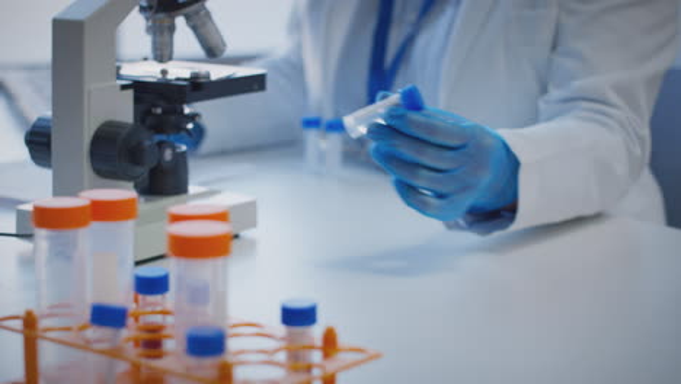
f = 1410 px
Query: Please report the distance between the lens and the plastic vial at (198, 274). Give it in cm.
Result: 78.0 cm
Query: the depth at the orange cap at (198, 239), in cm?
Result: 76.3 cm
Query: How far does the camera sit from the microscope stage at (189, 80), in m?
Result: 1.123 m
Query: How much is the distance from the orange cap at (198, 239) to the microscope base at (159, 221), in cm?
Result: 36.5 cm
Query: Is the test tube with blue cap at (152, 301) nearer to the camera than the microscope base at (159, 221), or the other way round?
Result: the test tube with blue cap
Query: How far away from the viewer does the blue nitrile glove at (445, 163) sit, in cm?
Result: 117.6 cm
